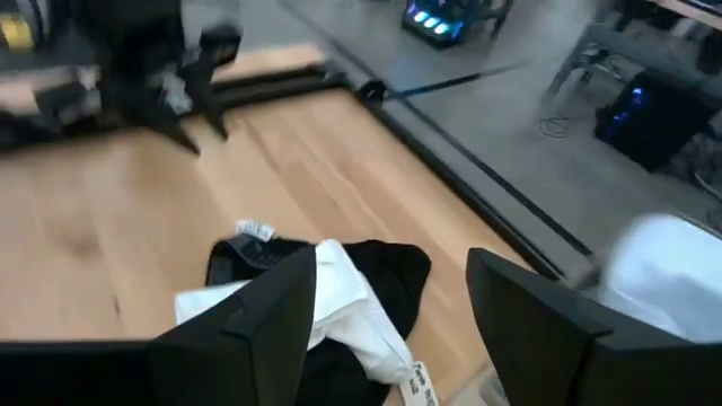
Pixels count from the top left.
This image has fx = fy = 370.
How far away does the spot at (297,192) sit from the point where this was shot? Answer in a sentence.
The spot at (297,192) sits about 0.564 m away.
Where along the depth axis is the spot at (426,158), counting from the camera? Tell me briefly.
0.664 m or so.
For this image, is the camera closer to the spot at (379,113) or not, when compared with the spot at (49,166)?
no
I want the depth gap: how far behind the spot at (85,315) is the spot at (469,54)? Tell me briefly.
Estimated 2.986 m.
What's the distance from my viewpoint to the spot at (448,337)? Tell me briefly.
0.445 m, roughly.
Length of the straight line joining the spot at (379,113) and the spot at (469,54)? Answer in a sentence.
They're about 3.047 m apart.
Distance of the spot at (426,158) relative to the spot at (448,337)? Tell me briefly.
Around 0.328 m.
Please determine how far apart the spot at (49,166) and the spot at (85,315) are. Tell me briefly.
About 0.259 m.
